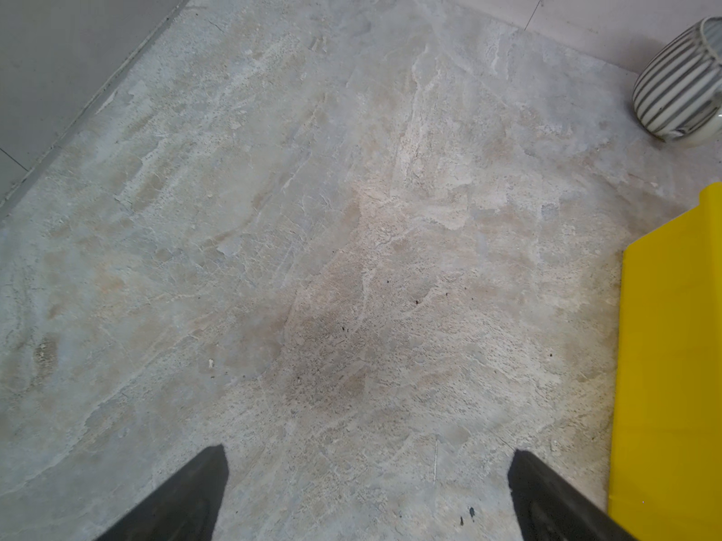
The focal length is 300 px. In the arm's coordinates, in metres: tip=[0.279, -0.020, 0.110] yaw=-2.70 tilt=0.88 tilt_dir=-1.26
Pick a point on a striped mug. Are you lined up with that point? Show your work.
Striped mug: at (705, 80)
Spot straight below the gripper: (349, 430)
Error right in the image ≈ 0.293 m
Error up in the image ≈ 0.257 m
Image right, in the arm's axes = (cos(yaw), sin(yaw)) = (cos(-2.70), sin(-2.70)) = (-0.904, -0.427)
Image up, in the arm's axes = (-sin(yaw), cos(yaw)) = (0.427, -0.904)
Move = error right · image right + error up · image up = 0.293 · (-0.904, -0.427) + 0.257 · (0.427, -0.904) = (-0.155, -0.357) m
Goal = tip + move = (0.279, -0.020) + (-0.155, -0.357) = (0.124, -0.377) m
Distance to move = √((-0.155)² + (-0.357)²) = 0.389 m
Lined up (within 0.02 m)? 0.389 ≥ 0.02, so no
